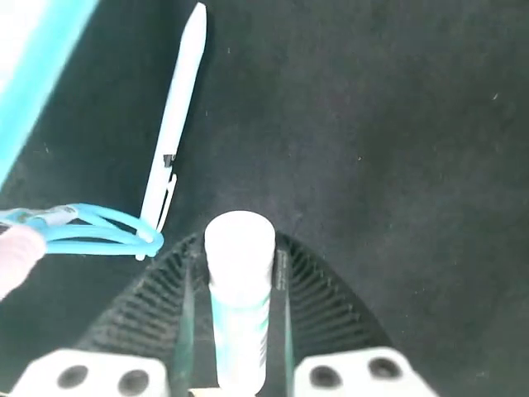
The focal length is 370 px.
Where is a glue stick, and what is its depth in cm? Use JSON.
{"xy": [239, 281], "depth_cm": 11.9}
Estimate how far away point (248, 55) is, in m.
0.20
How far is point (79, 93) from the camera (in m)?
0.20
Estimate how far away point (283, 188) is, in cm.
22.0
